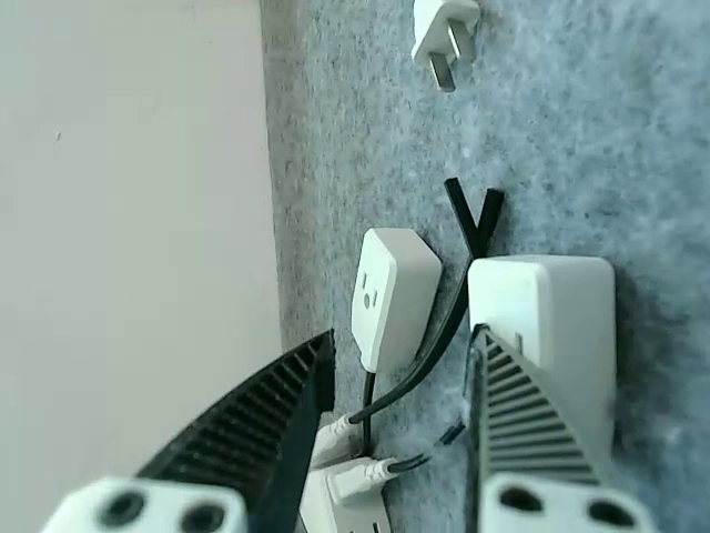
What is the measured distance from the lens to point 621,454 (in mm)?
107

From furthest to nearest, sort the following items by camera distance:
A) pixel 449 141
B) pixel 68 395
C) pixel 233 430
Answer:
pixel 68 395 > pixel 449 141 > pixel 233 430

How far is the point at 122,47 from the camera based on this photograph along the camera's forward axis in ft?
1.280

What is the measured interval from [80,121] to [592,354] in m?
0.389

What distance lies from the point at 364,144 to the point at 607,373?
0.147 metres

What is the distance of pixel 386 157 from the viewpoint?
7.95 inches

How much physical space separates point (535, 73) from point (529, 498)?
9.9 centimetres

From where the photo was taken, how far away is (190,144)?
398mm

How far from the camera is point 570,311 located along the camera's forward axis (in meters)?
0.106

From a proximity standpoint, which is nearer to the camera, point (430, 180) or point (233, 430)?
point (233, 430)

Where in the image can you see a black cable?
(444, 334)

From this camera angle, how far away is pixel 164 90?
39.7cm

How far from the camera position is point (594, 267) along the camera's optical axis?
105 mm

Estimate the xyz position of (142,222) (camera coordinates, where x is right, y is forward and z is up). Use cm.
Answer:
(-16.0, 37.8, 3.4)

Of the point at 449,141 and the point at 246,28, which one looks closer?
the point at 449,141

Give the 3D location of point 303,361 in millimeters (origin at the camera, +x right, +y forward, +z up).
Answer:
(-12, 117, -22)

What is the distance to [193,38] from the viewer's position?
1.353ft

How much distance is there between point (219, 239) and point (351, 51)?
208 millimetres
